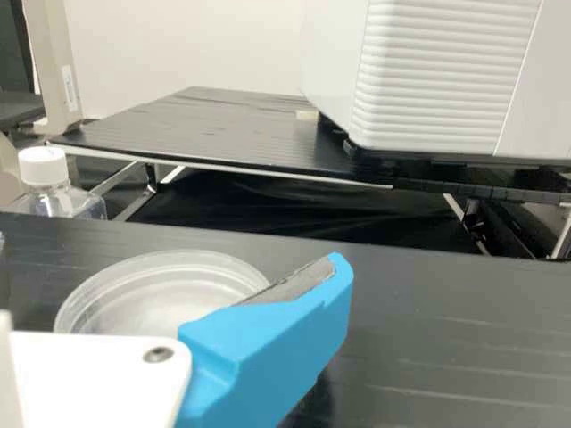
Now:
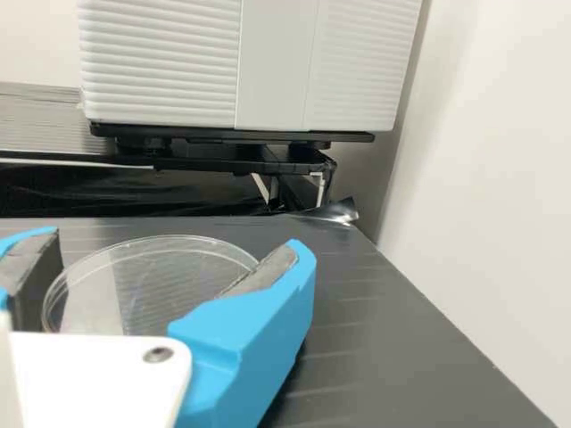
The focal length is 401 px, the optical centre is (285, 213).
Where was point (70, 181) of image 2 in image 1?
[269, 179]
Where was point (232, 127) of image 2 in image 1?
[491, 153]
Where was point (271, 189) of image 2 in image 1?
[469, 204]
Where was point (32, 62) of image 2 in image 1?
[239, 68]
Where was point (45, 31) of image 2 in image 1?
[253, 40]
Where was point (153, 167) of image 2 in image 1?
[392, 186]
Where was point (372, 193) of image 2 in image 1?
out of view
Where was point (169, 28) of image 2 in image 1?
[452, 58]
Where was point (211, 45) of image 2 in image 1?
[489, 73]
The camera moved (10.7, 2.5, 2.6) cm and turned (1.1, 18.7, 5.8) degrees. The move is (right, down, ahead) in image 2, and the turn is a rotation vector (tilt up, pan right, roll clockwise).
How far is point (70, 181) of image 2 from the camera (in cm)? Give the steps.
Match in image 1: (269, 179)
Lens distortion: small
Without the rotation = (269, 179) rotated by (-1.1, -18.7, -5.8) degrees = (128, 194)
Shift in x = 128 - 70 = 58 px
Pixels from centre = 128 - 285 = -157 px
Depth = (focal length * move right - pixels from centre * move ahead) / shift = (401 * 10.7 - (-157) * 2.6) / 58 = (4290.7 - (-408.2)) / 58 = 4698.9 / 58 = 81.0 cm
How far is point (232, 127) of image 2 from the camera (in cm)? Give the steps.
Match in image 1: (491, 153)
Lens distortion: small
Without the rotation = (491, 153) rotated by (-1.1, -18.7, -5.8) degrees = (339, 154)
Shift in x = 339 - 232 = 107 px
Pixels from centre = 339 - 285 = 54 px
Depth = (focal length * move right - pixels from centre * move ahead) / shift = (401 * 10.7 - 54 * 2.6) / 107 = (4290.7 - 140.4) / 107 = 4150.3 / 107 = 38.8 cm
